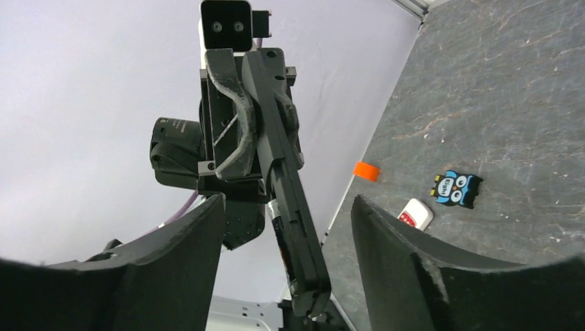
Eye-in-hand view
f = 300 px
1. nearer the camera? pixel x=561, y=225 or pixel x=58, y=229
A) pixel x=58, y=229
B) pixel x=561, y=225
B) pixel x=561, y=225
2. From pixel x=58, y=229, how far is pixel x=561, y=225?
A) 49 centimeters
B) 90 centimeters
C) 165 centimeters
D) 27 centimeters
B) 90 centimeters
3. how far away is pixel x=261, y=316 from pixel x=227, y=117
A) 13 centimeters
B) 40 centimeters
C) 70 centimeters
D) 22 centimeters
B) 40 centimeters
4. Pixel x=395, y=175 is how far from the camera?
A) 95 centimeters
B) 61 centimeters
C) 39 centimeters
B) 61 centimeters
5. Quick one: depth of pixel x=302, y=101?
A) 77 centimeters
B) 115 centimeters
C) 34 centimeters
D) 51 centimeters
A) 77 centimeters
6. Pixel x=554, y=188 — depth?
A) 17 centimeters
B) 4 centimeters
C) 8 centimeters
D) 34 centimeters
D) 34 centimeters
